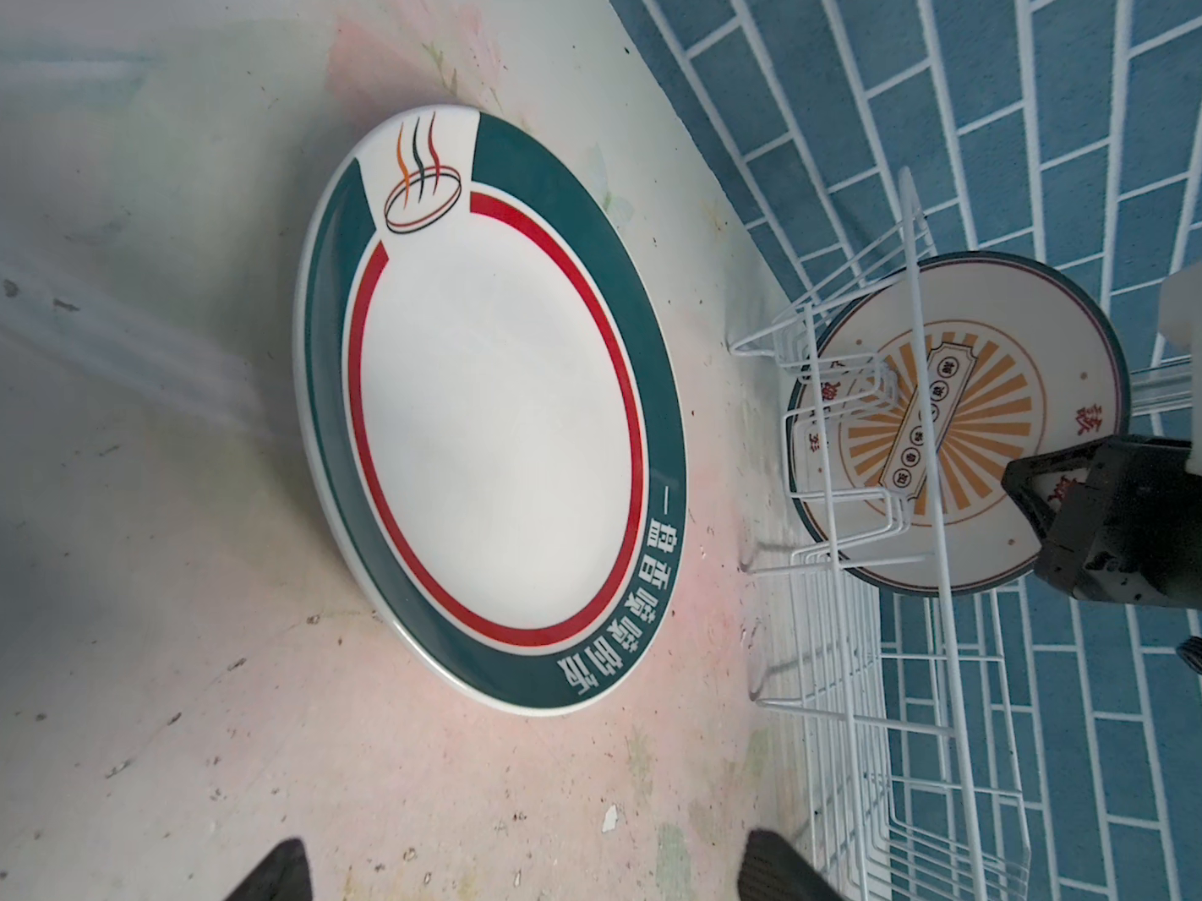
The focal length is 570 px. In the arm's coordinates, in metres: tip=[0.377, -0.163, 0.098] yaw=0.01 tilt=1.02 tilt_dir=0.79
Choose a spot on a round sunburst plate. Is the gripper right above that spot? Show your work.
Round sunburst plate: pixel (957, 433)
Going straight down, the gripper lands at: (286, 764)
Error right in the picture ≈ 0.345 m
Error up in the picture ≈ 0.141 m
Picture right, in the arm's axes = (cos(yaw), sin(yaw)) = (cos(0.01), sin(0.01)) = (1.000, 0.010)
Picture up, in the arm's axes = (-sin(yaw), cos(yaw)) = (-0.010, 1.000)
Move = error right × picture right + error up × picture up = 0.345 × (1.000, 0.010) + 0.141 × (-0.010, 1.000) = (0.344, 0.144) m
New position = tip + move = (0.377, -0.163) + (0.344, 0.144) = (0.721, -0.019) m
Length of the move = √(0.344² + 0.144²) = 0.373 m
Lined up (within 0.02 m)? 0.373 ≥ 0.02, so no
